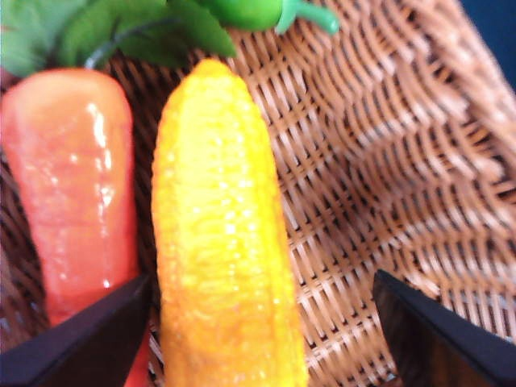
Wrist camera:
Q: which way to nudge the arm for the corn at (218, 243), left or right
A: left
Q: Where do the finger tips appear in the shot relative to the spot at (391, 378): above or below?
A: above
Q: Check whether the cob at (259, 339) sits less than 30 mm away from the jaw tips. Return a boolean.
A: true
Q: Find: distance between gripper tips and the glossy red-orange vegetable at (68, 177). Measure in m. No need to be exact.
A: 0.07
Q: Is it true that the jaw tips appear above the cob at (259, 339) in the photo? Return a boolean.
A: true
